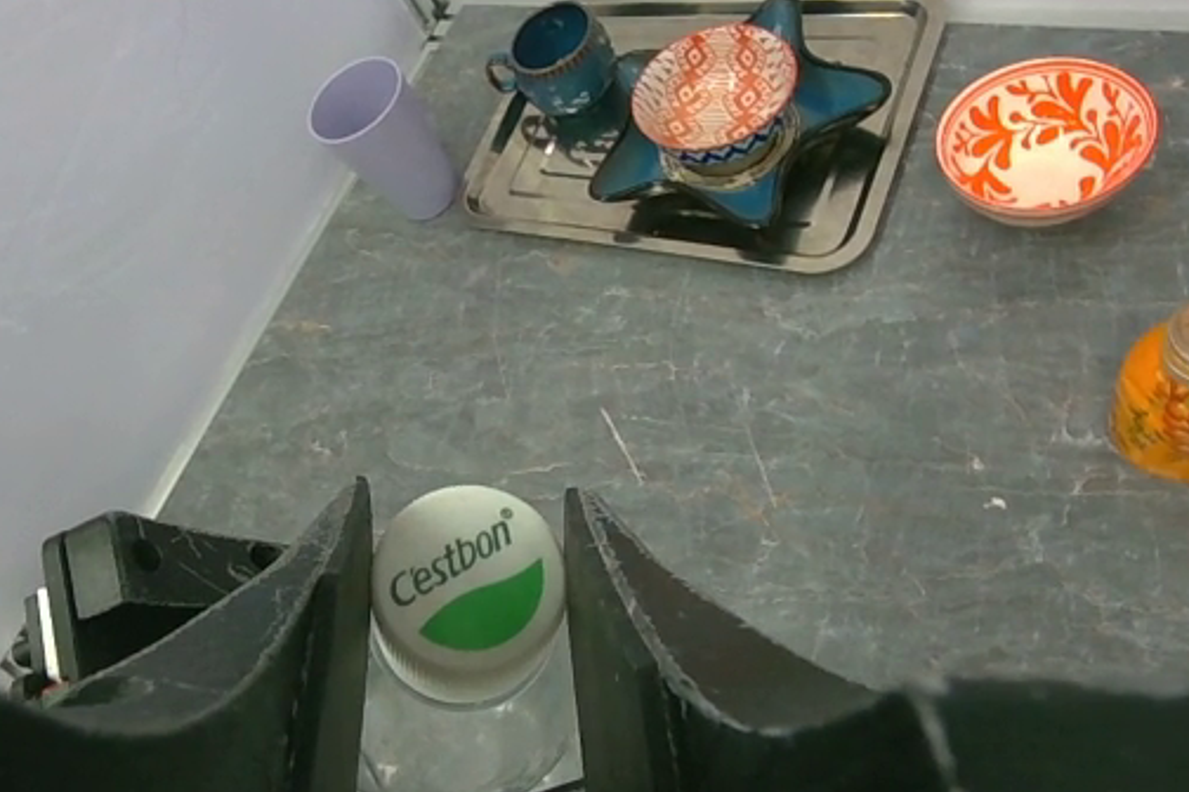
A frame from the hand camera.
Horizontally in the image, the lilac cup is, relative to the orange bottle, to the left.
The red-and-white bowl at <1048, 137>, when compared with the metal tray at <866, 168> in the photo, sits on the right.
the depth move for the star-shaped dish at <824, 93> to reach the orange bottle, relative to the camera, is closer
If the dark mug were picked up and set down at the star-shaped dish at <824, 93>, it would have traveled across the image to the right.
